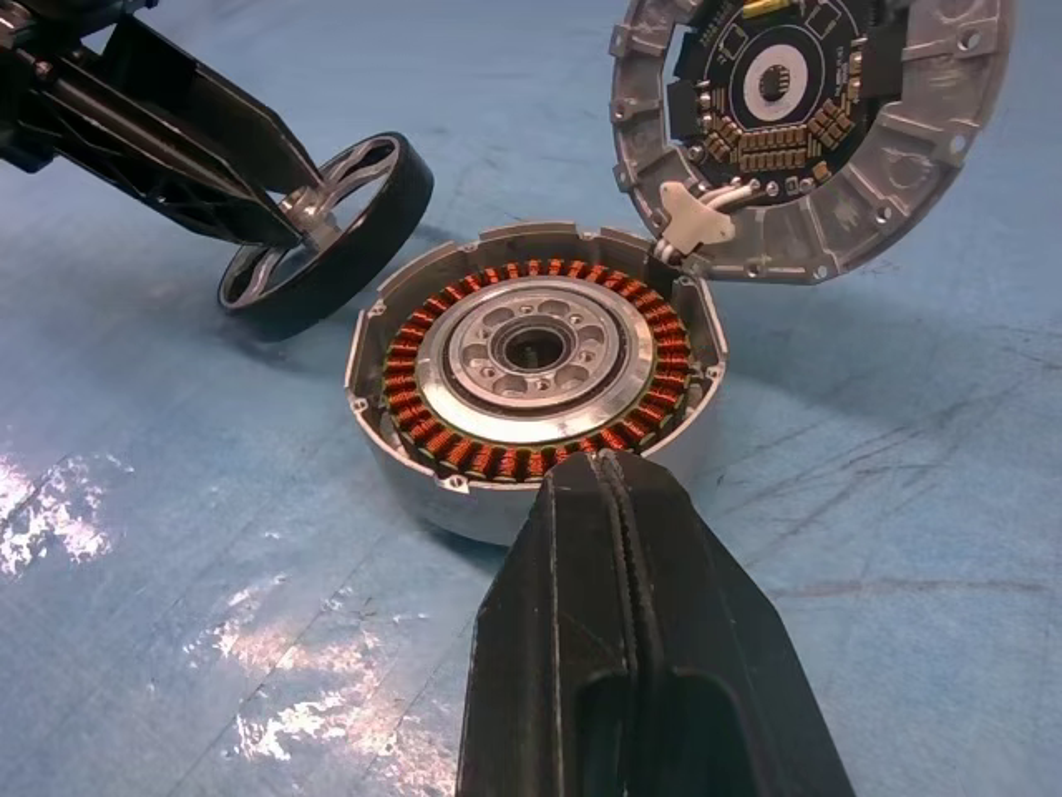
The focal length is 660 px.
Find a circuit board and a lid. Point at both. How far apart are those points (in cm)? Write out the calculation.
Circuit board: pixel (769, 103), depth ≈ 16.1 cm
Lid: pixel (820, 120), depth ≈ 15.2 cm
Difference in the image plane ≈ 1.2 cm
Depth difference = 16.1 - 15.2 = 0.9 cm
Distance = √(difference in the image plane² + depth difference²) = √(1.2² + 0.9²) = 1.5 cm
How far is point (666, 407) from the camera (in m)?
0.158
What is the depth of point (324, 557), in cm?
17.0
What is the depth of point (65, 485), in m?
0.192
